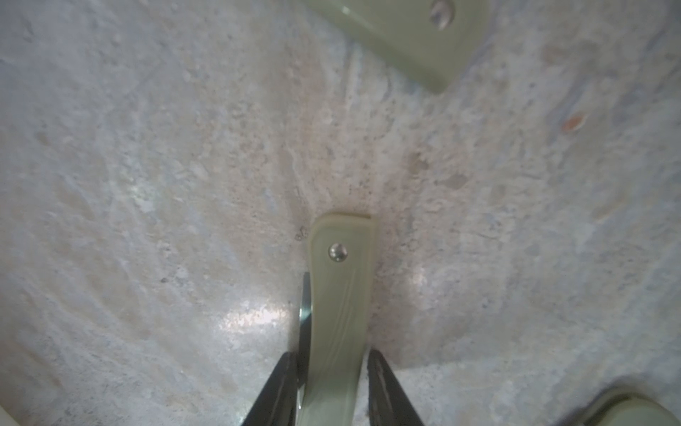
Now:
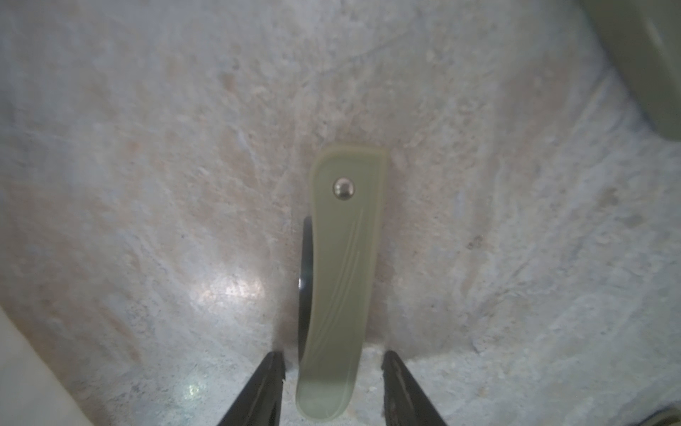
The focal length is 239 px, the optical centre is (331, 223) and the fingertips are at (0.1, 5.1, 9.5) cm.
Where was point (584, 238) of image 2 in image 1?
[411, 209]
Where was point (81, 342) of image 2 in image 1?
[13, 374]
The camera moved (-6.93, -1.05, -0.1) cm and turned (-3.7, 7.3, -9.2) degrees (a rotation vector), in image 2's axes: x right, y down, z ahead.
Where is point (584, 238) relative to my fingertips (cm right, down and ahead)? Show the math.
Same point in image 1: (411, 209)
Lens distortion: small
With the camera's turn undone = (411, 209) rotated by (3.7, -7.3, 9.2) degrees = (381, 204)
Disparity in x = 381 − 584 = -203 px
Pixels from centre = 381 − 331 = 50 px
Depth = (focal length × move right − pixels from centre × move ahead) / disparity = (239 × (-6.93) − 50 × (-0.1)) / (-203) = (-1656.27 − (-5)) / (-203) = -1651.27 / (-203) = 8.1 cm
Right of the camera = (x − centre x) × depth / focal length = (584 − 331) × 8.1 / 239 = 8.6 cm
Down from the camera = (y − centre y) × depth / focal length = (238 − 223) × 8.1 / 239 = 0.5 cm
Offset = (right, down, depth) − fingertips = (8.6, 0.5, 8.1) − (0.1, 5.1, 9.5) = (8.5, -4.6, -1.4) cm
Is that point where the fingertips would close? no
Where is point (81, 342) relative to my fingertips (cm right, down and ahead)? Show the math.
Same point in image 1: (13, 374)
Lens distortion: small
With the camera's turn undone = (13, 374) rotated by (3.7, -7.3, 9.2) degrees = (-99, 319)
Disparity in x = -99 − 81 = -180 px
Pixels from centre = -99 − 331 = -430 px
Depth = (focal length × move right − pixels from centre × move ahead) / disparity = (239 × (-6.93) − (-430) × (-0.1)) / (-180) = (-1656.27 − 43) / (-180) = -1699.27 / (-180) = 9.4 cm
Right of the camera ≈ -9.9 cm
Down from the camera ≈ 4.4 cm
Offset = (right, down, depth) − fingertips = (-9.9, 4.4, 9.4) − (0.1, 5.1, 9.5) = (-10.0, -0.7, -0.1) cm
Is that point where the fingertips would close? no
